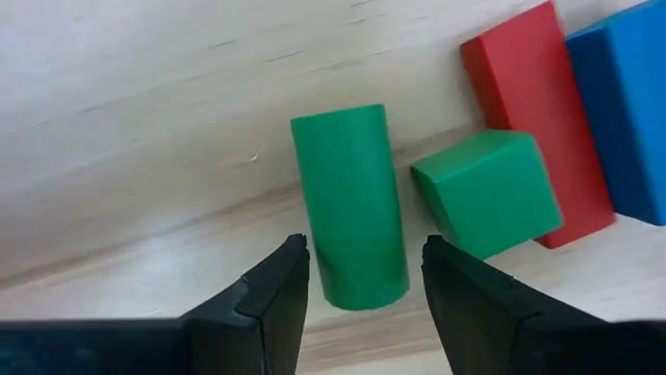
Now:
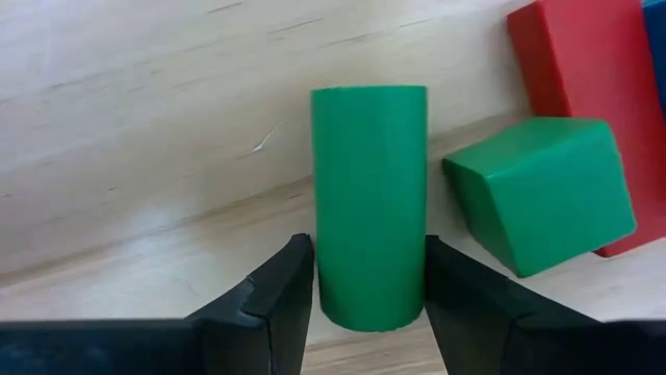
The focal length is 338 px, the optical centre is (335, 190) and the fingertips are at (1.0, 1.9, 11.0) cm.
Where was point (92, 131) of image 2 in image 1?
[111, 147]
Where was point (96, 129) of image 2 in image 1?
[115, 145]
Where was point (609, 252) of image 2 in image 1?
[552, 244]
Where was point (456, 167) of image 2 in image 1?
[418, 172]
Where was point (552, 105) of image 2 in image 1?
[498, 120]
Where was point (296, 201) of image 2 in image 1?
[288, 202]
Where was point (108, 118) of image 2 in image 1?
[125, 135]
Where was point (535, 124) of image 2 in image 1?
[483, 136]
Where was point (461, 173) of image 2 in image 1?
[421, 177]
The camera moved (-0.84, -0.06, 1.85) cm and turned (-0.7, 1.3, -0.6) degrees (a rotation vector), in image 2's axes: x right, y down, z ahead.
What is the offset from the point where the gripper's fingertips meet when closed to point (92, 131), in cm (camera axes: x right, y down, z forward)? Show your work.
Same point in image 1: (111, 147)
Lens distortion: small, but there's too little parallax to triangulate reliably
Depth ≈ 9.9 cm
Right of the camera = (x − centre x) × depth ÷ focal length = (92 − 335) × 9.9 ÷ 338 = -7.1 cm
Down from the camera = (y − centre y) × depth ÷ focal length = (131 − 190) × 9.9 ÷ 338 = -1.7 cm
From the fingertips = (right, down, depth) − fingertips = (-7.1, -1.7, 9.9) − (1.0, 1.9, 11.0) = (-8.1, -3.6, -1.1) cm
Between the fingers? no
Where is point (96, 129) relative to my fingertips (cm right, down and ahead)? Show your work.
Same point in image 1: (115, 145)
Lens distortion: small
With the camera's turn undone = (115, 145) rotated by (0.7, -1.3, 0.6) degrees = (104, 138)
Parallax in y = 138 − 129 = 9 px, too small to triangulate
Depth ≈ 9.9 cm
Right of the camera = (x − centre x) × depth ÷ focal length = (96 − 335) × 9.9 ÷ 338 = -7.0 cm
Down from the camera = (y − centre y) × depth ÷ focal length = (129 − 190) × 9.9 ÷ 338 = -1.8 cm
From the fingertips = (right, down, depth) − fingertips = (-7.0, -1.8, 9.9) − (1.0, 1.9, 11.0) = (-8.0, -3.7, -1.1) cm
Between the fingers? no
